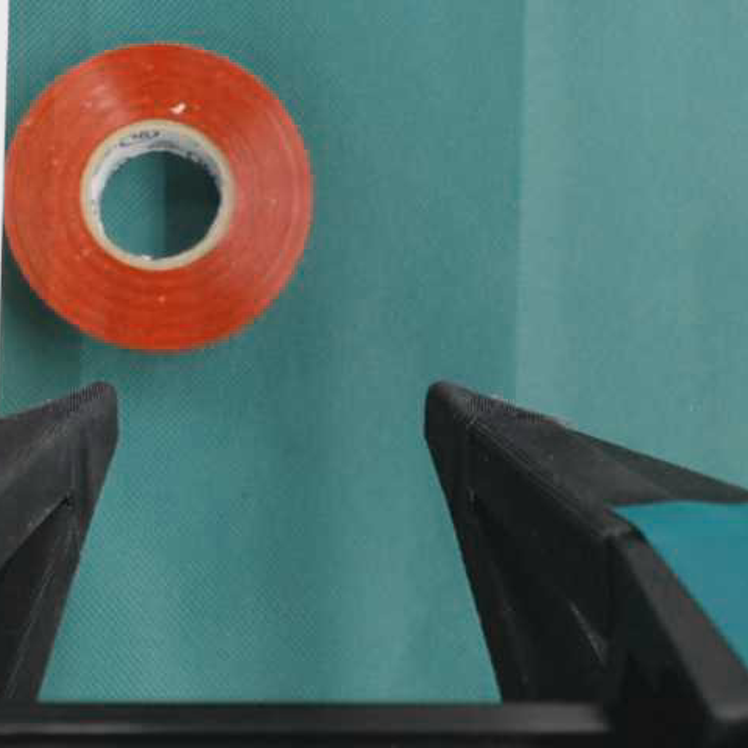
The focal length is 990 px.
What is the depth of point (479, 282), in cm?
25.9
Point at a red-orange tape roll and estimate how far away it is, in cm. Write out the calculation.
Position in the image: (131, 102)
Endpoints: (158, 44), (158, 349)
Size in pixels = 349 − 44 = 305 px
True size ≈ 7.4 cm
Distance = focal length × true size / size in pixels = 990 × 7.4 / 305 = 24.0 cm
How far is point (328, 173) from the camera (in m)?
0.26
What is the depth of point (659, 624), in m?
0.08
